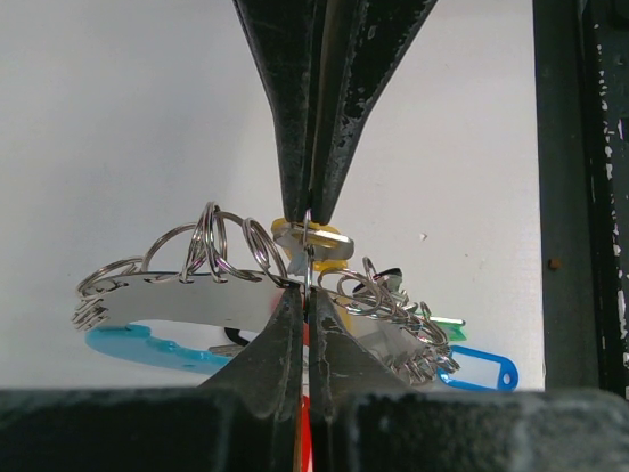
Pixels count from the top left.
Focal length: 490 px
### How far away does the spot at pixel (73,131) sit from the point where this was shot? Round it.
15 in.

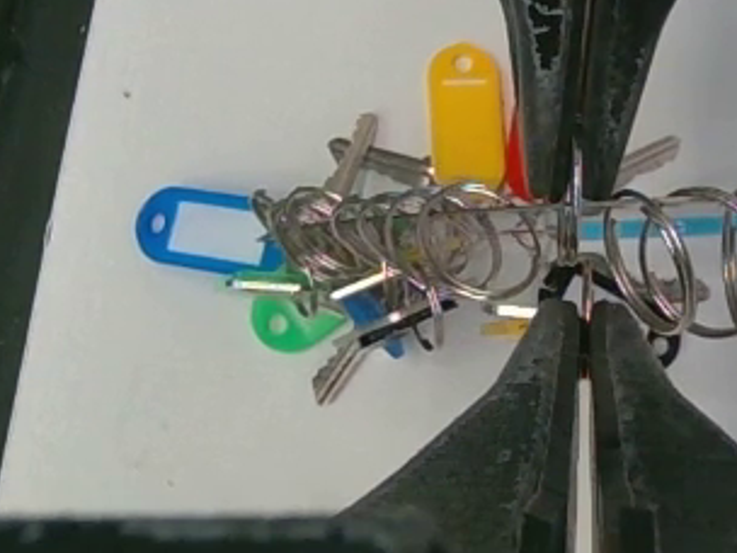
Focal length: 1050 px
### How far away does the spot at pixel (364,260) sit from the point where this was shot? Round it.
8 in.

